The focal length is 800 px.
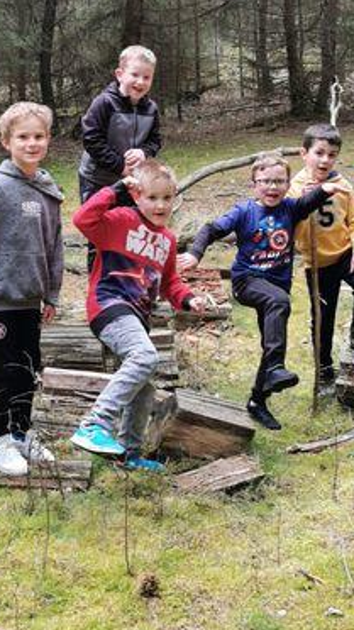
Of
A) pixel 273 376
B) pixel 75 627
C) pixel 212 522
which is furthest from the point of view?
pixel 273 376

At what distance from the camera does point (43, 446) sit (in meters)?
4.36

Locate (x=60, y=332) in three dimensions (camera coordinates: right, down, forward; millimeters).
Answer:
(-793, 114, 5423)

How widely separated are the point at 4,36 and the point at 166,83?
15.9 ft

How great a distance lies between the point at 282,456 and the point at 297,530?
31.6 inches

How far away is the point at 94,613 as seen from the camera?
3229mm

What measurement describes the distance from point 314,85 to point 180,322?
15.6 metres

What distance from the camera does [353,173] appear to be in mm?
13246

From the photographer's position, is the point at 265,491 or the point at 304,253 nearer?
the point at 265,491

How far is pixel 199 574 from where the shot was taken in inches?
138

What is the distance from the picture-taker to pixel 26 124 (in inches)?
152

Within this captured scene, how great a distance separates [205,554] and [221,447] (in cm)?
91

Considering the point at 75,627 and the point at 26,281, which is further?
the point at 26,281

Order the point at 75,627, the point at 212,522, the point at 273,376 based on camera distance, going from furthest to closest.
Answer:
the point at 273,376, the point at 212,522, the point at 75,627

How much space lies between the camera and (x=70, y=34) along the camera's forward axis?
17801 millimetres

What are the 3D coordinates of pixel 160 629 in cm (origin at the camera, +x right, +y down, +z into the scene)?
(-7, 118, 319)

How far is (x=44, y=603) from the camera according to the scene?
3279mm

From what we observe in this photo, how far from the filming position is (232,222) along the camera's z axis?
4872 millimetres

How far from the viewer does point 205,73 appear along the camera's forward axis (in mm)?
23621

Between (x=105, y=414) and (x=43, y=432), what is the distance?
2.11ft

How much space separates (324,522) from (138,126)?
2.73m

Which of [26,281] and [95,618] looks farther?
[26,281]

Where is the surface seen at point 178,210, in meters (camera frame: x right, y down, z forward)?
(0.02, -1.48, 11.23)
